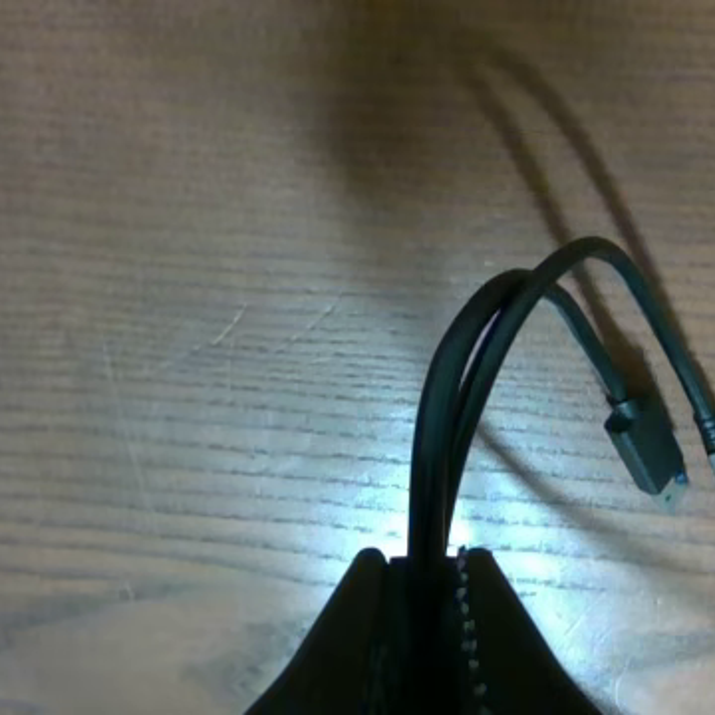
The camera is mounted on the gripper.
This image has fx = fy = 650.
### How wide does the hand have to open to take the black USB plug at x=640, y=426, in millimetres? A rough figure will do. Leave out the unit.
16

